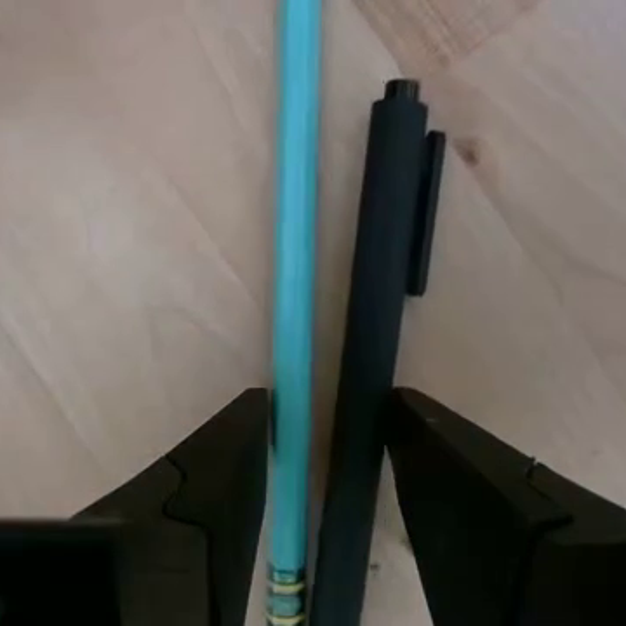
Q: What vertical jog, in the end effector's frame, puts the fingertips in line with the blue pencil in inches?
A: up 2.6
